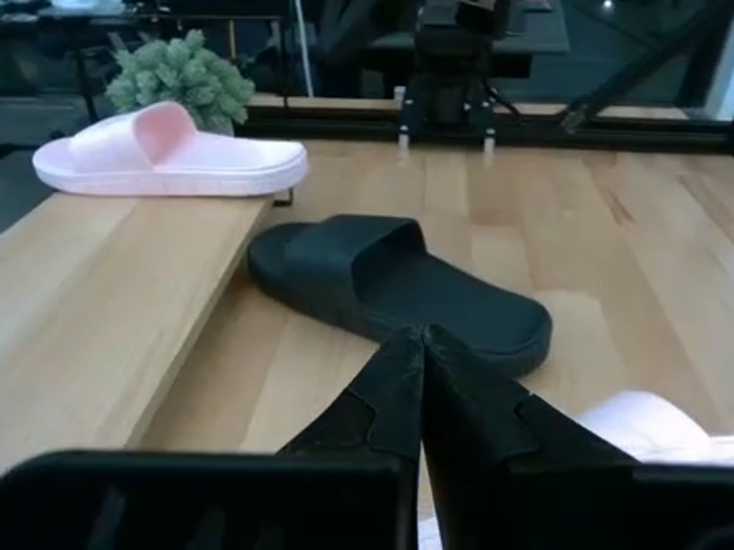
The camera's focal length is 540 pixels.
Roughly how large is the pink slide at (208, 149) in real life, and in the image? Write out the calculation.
Physical size ≈ 25.0 cm
Edges: (40, 147), (305, 151)
Apparent size = √((305 − 40)² + (151 − 147)²) = 265 px
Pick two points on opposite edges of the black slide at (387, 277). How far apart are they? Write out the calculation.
Physical size ≈ 23.7 cm
Edges: (252, 242), (551, 321)
Apparent size = √((551 − 252)² + (321 − 242)²) = 309 px
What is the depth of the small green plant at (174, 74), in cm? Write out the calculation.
Physical size ≈ 14.1 cm
Edges: (119, 62), (252, 91)
Apparent size = √((252 − 119)² + (91 − 62)²) = 136 px
Depth = focal length × physical size / apparent size = 540 × 14.1 / 136 = 56.0 cm
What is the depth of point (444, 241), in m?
0.496
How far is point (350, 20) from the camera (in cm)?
34.8
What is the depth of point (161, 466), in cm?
3.4
